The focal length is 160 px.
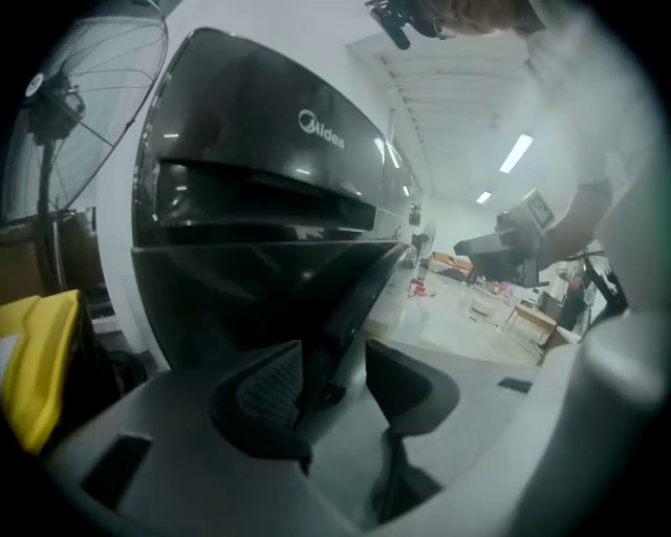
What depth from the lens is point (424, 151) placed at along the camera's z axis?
2.697 m

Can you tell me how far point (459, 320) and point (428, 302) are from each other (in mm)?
623

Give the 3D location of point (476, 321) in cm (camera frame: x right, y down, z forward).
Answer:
(239.9, 96.8, 203.5)

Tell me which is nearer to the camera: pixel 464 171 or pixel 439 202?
pixel 464 171

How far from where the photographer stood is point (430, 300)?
103.56 inches

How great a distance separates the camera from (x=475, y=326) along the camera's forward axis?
6.153 ft

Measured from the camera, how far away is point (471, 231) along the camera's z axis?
14.376ft

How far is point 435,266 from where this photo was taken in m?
5.103

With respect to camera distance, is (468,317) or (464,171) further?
(464,171)

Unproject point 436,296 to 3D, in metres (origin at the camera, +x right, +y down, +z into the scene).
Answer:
(2.106, 0.662, 2.871)

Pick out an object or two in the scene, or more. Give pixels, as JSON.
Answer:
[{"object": "fan", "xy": [62, 89]}]

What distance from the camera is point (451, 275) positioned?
473.4 cm

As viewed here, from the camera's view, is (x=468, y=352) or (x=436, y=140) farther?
(x=436, y=140)

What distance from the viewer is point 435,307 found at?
7.705ft

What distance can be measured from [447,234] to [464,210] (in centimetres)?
107.1

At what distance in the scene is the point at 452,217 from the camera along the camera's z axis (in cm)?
469.6

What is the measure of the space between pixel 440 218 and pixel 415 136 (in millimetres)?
3654

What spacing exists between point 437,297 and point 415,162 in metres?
2.993
